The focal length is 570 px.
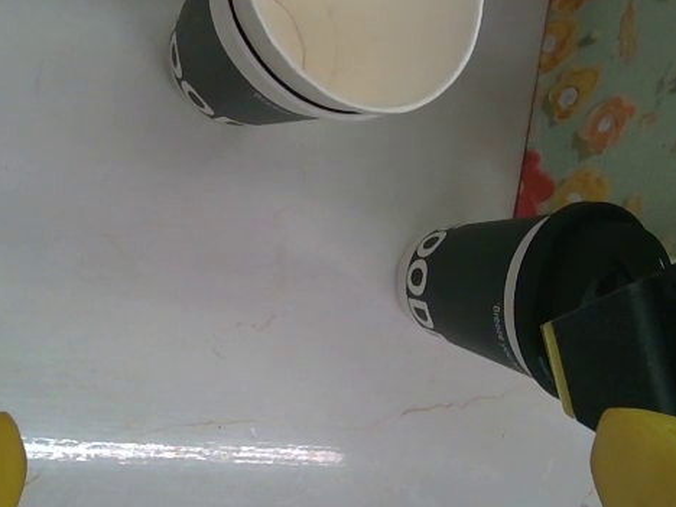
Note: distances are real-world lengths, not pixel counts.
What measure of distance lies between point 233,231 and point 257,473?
12.6 cm

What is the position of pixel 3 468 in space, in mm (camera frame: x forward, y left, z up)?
(87, 53, -34)

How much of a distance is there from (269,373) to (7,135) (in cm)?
16.6

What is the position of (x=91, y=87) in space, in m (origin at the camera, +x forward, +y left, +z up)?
(0.240, 0.109, 0.073)

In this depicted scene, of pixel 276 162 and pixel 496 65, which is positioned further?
pixel 496 65

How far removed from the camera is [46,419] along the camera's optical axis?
24.2 centimetres

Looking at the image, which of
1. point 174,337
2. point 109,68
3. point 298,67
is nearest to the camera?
point 298,67

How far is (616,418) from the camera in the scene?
0.092m

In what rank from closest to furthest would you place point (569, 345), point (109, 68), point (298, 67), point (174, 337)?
point (298, 67), point (569, 345), point (109, 68), point (174, 337)

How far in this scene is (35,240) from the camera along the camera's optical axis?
0.766ft

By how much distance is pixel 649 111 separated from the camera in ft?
1.021

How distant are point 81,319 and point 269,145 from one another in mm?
122

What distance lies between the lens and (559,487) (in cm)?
41.6

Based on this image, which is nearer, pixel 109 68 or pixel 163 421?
pixel 109 68

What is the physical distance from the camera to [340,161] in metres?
0.307

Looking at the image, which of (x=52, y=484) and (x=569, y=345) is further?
(x=52, y=484)

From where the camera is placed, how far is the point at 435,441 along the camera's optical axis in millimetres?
355

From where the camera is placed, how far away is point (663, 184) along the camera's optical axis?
297 mm

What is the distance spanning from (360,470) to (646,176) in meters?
0.222

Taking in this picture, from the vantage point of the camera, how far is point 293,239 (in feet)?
0.972

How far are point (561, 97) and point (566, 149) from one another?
37 mm

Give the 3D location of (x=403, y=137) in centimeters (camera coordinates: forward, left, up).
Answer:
(32.7, -3.7, 6.6)

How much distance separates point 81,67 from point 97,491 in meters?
0.191
